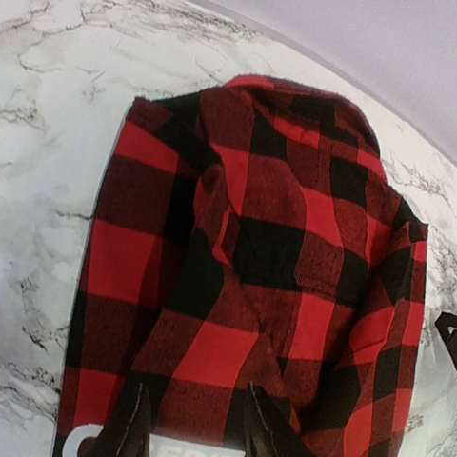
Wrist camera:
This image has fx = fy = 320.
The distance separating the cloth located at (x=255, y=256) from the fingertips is 10.4 cm.
